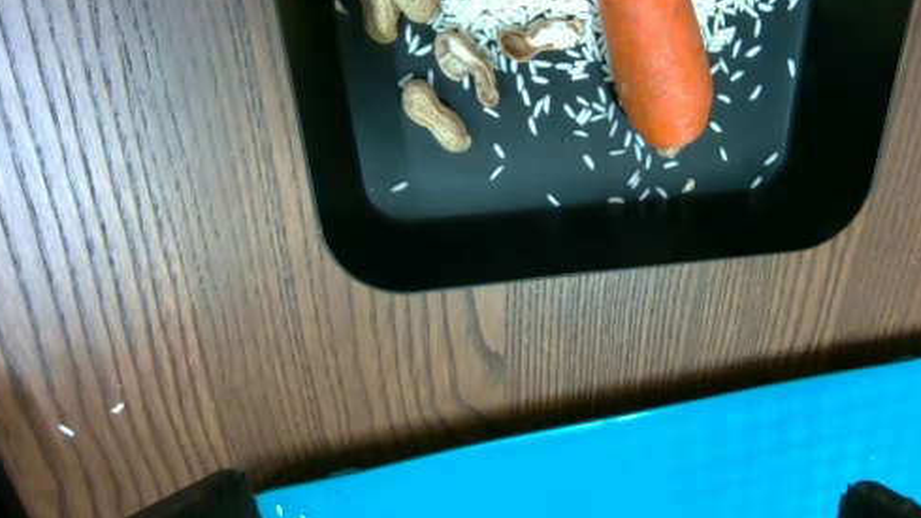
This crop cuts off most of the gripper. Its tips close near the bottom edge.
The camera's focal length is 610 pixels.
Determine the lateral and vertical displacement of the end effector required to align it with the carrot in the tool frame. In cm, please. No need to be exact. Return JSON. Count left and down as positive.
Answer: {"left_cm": -3, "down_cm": -6}
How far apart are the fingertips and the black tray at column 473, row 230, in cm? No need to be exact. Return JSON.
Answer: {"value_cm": 15}
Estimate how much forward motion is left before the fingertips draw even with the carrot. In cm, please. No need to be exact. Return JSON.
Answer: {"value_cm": 13}
